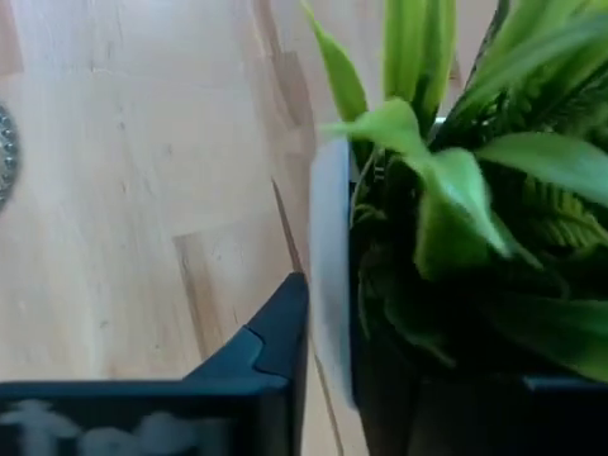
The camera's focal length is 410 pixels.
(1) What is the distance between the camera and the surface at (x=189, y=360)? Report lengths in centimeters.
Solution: ~16.1 cm
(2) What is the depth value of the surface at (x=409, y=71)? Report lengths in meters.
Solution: ~0.091 m
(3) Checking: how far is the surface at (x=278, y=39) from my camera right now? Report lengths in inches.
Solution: ~6.7 in
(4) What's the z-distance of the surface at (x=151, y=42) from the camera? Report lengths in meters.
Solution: ~0.167 m
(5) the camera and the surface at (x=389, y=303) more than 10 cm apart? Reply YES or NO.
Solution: NO
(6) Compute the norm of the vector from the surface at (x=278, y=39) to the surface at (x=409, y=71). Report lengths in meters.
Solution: ~0.097 m
